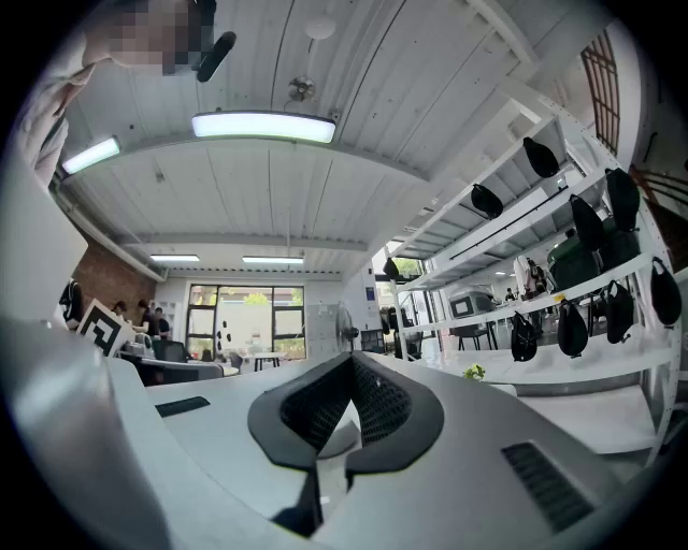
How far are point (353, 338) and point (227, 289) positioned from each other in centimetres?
411.0

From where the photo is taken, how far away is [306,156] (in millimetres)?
1587

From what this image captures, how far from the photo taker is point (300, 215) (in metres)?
2.523

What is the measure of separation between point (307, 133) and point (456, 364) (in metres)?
2.302

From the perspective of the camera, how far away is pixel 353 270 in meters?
4.439

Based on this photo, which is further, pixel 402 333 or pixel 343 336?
pixel 343 336

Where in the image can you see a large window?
(245,315)

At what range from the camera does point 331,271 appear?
5021mm

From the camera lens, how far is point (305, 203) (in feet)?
7.547

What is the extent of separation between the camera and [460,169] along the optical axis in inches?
60.85

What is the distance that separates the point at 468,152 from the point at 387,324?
487.4cm

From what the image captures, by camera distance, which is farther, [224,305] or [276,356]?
[224,305]

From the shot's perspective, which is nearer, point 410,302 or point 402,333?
point 402,333

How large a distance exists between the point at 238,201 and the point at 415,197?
263.2 centimetres

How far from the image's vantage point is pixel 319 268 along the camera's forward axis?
4714 millimetres

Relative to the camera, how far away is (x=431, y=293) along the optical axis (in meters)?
1.959

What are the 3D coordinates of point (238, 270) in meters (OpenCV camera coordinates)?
(-3.279, -0.112, 4.092)

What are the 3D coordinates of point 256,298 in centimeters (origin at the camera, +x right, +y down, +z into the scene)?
(-282.2, 70.9, 433.6)
